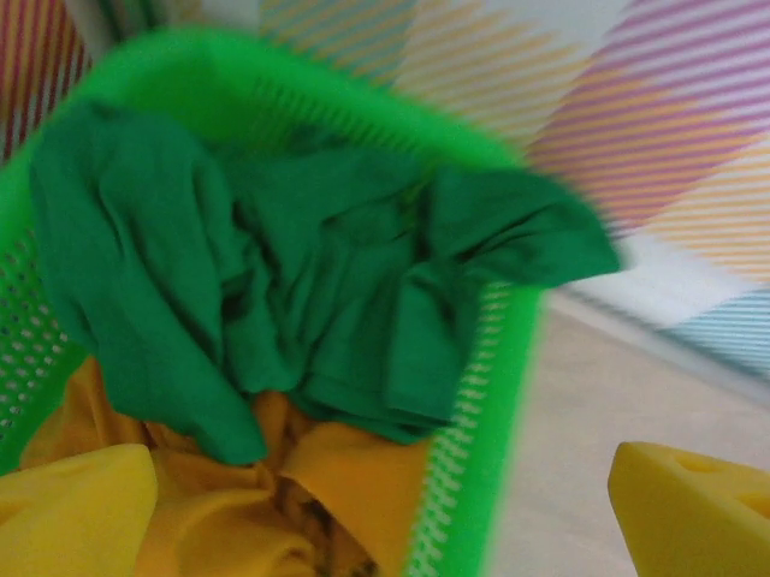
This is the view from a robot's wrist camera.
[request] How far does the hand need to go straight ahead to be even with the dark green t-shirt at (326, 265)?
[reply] 168 mm
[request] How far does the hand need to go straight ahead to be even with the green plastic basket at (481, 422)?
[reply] 100 mm
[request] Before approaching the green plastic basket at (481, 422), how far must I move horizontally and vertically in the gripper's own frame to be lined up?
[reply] right by 47 mm, then down by 78 mm
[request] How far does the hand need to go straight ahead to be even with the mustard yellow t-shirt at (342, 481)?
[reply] 88 mm
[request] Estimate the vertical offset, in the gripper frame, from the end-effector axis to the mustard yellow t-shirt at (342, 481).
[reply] down by 101 mm
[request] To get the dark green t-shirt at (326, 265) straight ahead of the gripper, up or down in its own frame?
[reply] down
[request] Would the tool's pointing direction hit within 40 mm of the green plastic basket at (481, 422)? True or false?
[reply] false
